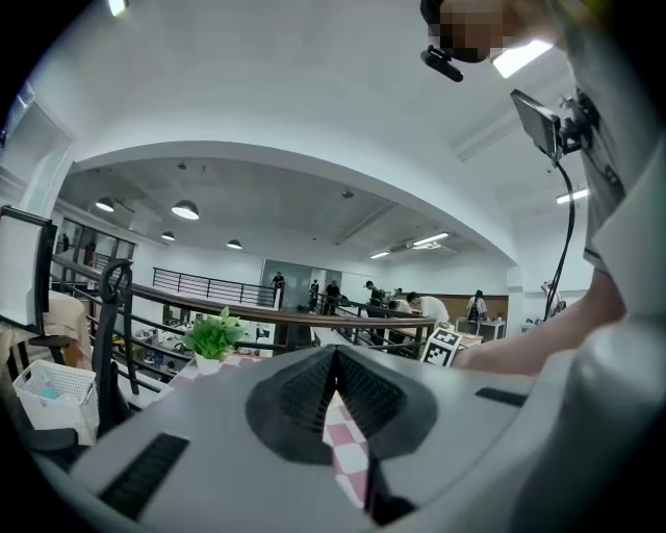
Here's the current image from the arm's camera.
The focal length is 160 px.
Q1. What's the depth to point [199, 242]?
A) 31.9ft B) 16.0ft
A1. B

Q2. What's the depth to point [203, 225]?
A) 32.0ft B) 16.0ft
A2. B

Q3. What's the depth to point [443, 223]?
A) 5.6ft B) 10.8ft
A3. A

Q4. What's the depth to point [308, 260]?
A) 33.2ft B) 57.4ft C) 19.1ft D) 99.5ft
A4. C

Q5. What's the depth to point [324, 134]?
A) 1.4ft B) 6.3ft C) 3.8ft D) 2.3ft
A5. C

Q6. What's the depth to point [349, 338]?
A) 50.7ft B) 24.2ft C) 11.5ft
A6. C

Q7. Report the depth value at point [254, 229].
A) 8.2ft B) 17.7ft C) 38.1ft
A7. B

